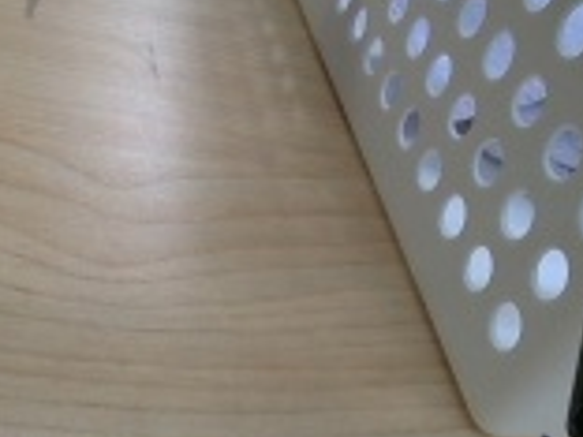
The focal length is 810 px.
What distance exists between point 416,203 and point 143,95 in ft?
0.249

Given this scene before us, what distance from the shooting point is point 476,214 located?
0.580 feet

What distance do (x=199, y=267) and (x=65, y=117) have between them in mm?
54

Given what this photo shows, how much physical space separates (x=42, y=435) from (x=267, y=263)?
2.75 inches

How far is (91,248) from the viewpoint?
0.170m

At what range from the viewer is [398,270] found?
20.2cm

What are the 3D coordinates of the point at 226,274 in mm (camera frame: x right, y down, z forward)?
(-15, 12, 179)

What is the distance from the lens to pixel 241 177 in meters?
0.205

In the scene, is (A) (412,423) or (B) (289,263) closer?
(A) (412,423)

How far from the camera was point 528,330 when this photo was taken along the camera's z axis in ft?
0.525

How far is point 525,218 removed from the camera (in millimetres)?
164

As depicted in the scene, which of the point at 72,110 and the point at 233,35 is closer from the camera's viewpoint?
the point at 72,110

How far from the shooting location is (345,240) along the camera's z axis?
20.3cm

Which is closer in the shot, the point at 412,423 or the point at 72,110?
the point at 412,423

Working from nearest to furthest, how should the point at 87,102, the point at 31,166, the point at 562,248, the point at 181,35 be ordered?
the point at 562,248 < the point at 31,166 < the point at 87,102 < the point at 181,35

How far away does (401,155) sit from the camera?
20.7cm

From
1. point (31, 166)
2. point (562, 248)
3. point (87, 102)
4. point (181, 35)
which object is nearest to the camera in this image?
point (562, 248)

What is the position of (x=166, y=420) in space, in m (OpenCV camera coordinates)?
(-0.023, 0.037, 0.147)

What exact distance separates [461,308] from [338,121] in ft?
0.261

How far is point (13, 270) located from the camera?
15.7cm

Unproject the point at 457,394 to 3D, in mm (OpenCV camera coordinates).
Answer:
(35, 38, 180)

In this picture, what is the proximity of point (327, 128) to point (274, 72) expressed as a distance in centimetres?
2.6
